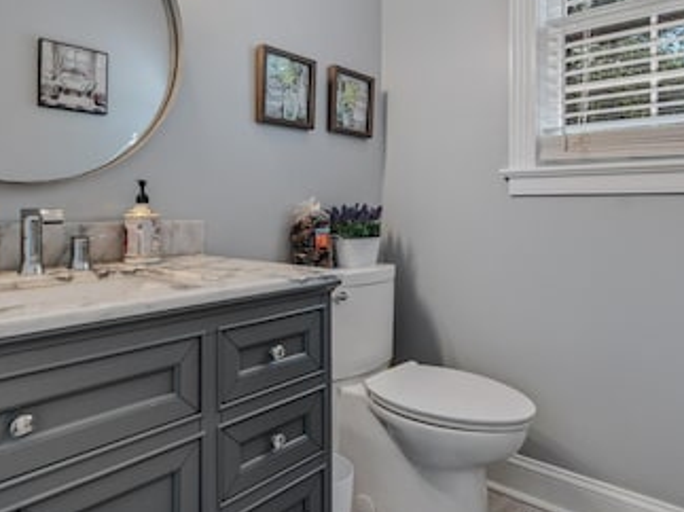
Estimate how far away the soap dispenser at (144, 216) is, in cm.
128.9
